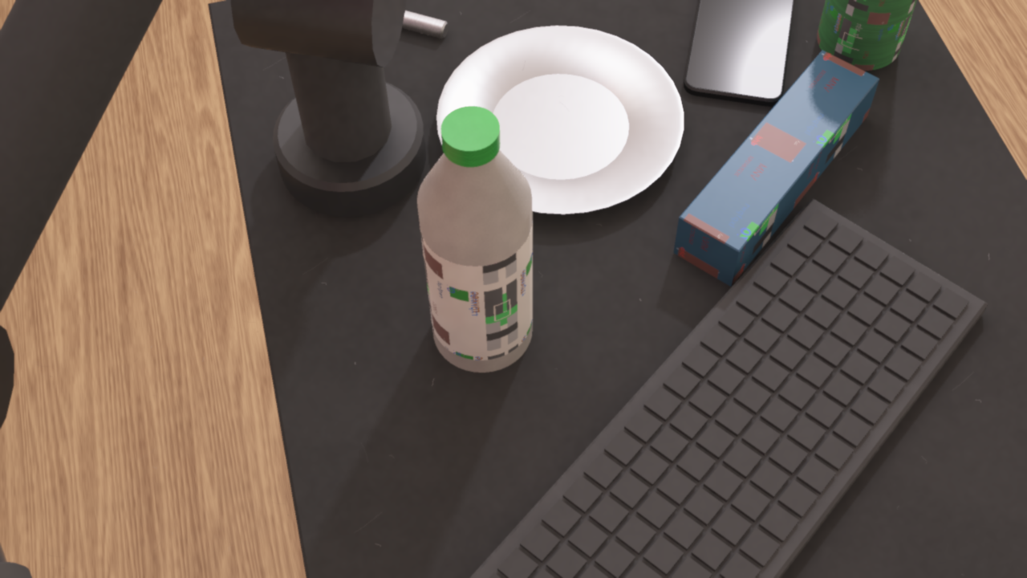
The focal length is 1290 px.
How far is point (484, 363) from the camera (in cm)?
78.9
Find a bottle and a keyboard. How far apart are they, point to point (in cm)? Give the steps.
Bottle: at (477, 246), depth ≈ 68.6 cm
Keyboard: at (752, 417), depth ≈ 76.0 cm
Offset across the image ≈ 18.7 cm
Depth offset = 76.0 - 68.6 = 7.4 cm
Straight-line distance = sqrt(offset across the image^2 + depth offset^2) = sqrt(18.7^2 + 7.4^2) = 20.1 cm
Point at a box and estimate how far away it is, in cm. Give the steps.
Position in the image: (774, 168)
Edge pixels: (744, 140), (807, 190)
Span in pixels = sqrt((807 - 744)^2 + (190 - 140)^2) = 80 px
Real span ≈ 5.4 cm
Distance = focal length * real span / span in pixels = 1290 * 5.4 / 80 = 87.1 cm
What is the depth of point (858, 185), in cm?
87.5
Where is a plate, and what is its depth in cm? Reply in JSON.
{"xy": [573, 113], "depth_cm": 90.8}
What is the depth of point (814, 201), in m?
0.850
